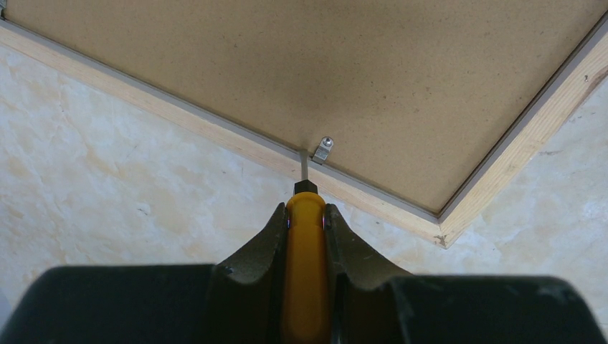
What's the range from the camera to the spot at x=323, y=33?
Estimated at 16.6 cm.
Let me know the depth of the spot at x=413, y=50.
Looks like 16.0 cm.
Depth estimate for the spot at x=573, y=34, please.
Roughly 14.1 cm.
